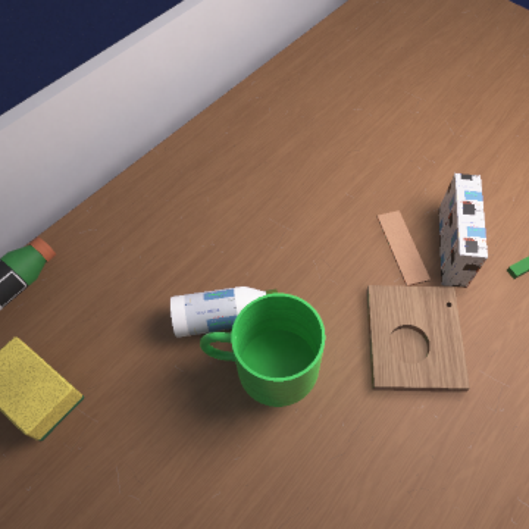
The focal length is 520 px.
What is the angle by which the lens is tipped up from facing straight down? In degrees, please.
30

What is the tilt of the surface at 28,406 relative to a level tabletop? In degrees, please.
0

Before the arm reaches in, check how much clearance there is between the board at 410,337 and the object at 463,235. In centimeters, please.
0.7

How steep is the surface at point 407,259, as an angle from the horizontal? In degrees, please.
0

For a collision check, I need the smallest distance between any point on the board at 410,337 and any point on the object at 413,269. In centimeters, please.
0.6

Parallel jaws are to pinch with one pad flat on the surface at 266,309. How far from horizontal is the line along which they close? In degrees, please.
0

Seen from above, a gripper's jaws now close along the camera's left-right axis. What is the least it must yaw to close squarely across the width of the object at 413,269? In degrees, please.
11

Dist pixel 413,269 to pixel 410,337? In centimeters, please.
9.1

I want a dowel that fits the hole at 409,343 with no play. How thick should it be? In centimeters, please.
4.7

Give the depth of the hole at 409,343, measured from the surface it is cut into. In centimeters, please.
1.2

